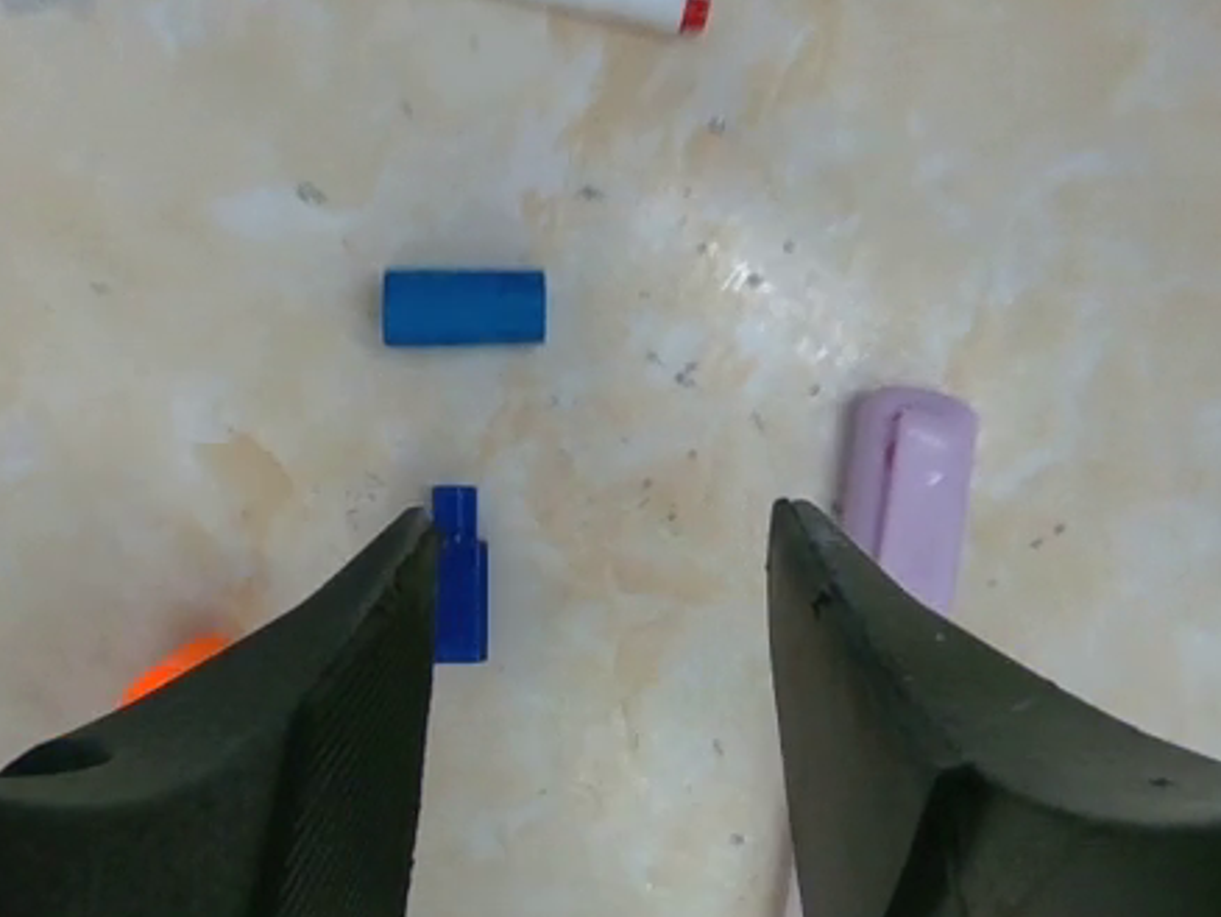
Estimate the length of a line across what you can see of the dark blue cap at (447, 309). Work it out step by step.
Real span ~ 3.1 cm
Endpoints: (383, 309), (544, 309)
Span in the image = 544 - 383 = 161 px
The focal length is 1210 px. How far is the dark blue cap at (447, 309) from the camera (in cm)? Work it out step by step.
Depth = focal length * real span / span in the image = 1210 * 3.1 / 161 = 23.3 cm
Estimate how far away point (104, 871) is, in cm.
4.9
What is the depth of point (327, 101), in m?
0.24
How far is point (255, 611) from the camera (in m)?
0.23
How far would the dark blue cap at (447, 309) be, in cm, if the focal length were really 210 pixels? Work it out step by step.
Depth = focal length * real span / span in the image = 210 * 3.1 / 161 = 4.0 cm
